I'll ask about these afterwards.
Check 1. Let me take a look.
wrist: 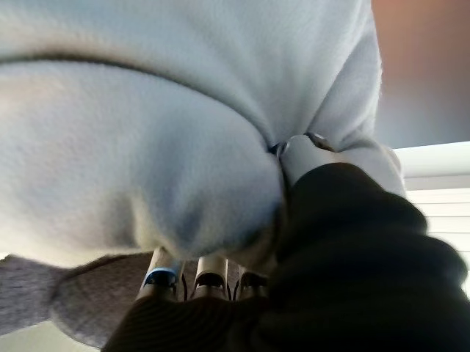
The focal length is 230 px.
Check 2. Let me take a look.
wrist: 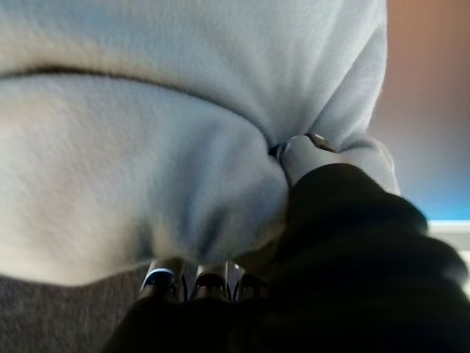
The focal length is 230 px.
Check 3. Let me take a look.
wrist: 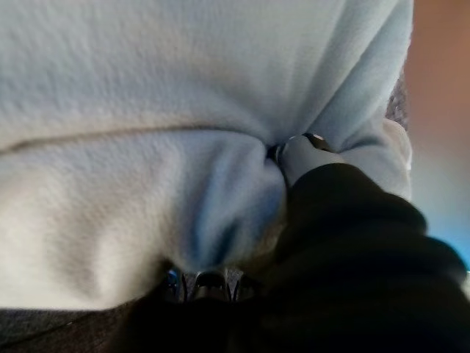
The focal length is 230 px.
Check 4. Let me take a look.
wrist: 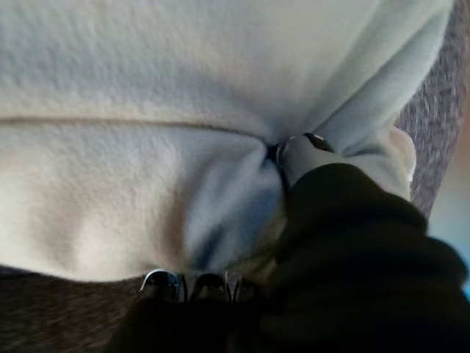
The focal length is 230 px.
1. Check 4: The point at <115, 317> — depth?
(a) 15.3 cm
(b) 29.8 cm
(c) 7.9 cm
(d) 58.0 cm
(b) 29.8 cm
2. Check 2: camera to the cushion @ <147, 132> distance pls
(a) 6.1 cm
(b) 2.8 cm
(a) 6.1 cm
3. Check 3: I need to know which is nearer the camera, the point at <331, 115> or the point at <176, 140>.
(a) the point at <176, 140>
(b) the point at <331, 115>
(a) the point at <176, 140>
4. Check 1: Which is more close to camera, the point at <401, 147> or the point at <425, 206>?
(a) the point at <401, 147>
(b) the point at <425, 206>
(a) the point at <401, 147>
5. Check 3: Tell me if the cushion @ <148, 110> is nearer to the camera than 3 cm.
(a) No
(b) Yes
(a) No
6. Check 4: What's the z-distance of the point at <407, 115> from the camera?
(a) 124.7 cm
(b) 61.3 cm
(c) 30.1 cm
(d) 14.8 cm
(c) 30.1 cm
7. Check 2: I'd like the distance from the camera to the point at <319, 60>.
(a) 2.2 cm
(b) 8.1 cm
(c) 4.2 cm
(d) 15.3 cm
(b) 8.1 cm
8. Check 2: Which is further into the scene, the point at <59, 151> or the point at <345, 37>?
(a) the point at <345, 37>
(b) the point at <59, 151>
(a) the point at <345, 37>
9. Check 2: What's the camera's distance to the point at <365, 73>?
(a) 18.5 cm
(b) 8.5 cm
(b) 8.5 cm
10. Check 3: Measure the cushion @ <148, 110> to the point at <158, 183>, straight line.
2.0 cm
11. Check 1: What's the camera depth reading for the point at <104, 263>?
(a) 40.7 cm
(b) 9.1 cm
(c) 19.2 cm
(a) 40.7 cm
